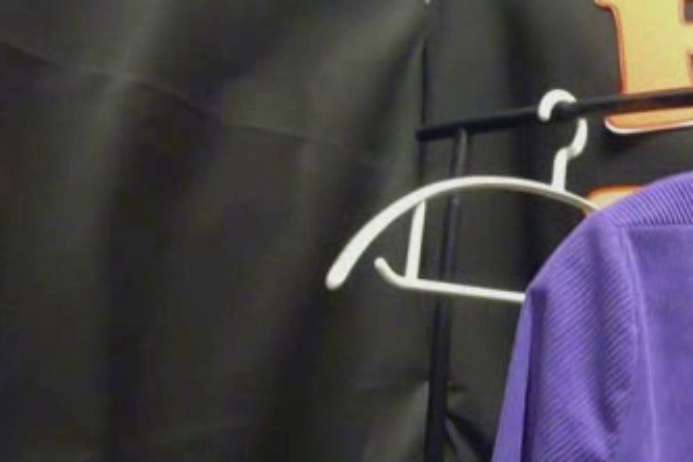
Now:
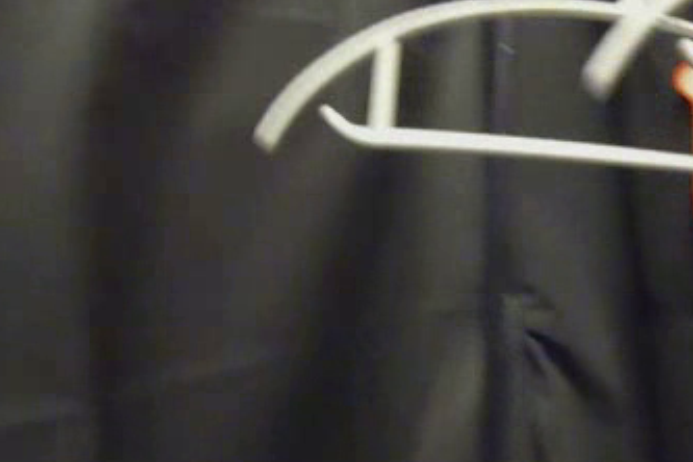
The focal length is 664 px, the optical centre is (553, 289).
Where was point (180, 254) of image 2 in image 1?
[187, 326]
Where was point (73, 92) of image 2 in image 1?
[121, 198]
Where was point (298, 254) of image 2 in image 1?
[267, 328]
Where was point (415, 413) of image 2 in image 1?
[343, 456]
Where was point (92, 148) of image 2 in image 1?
[132, 243]
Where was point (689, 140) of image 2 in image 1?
hidden
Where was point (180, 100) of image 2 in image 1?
[192, 207]
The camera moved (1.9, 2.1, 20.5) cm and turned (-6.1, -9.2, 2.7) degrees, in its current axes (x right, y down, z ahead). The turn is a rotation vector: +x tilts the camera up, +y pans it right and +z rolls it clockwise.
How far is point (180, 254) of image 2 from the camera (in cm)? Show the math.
In image 1: (187, 326)
Lens distortion: too large to triangulate
Estimated depth ≈ 46.1 cm
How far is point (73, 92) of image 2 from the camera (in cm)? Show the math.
In image 1: (121, 198)
Lens distortion: too large to triangulate
Estimated depth ≈ 36.1 cm
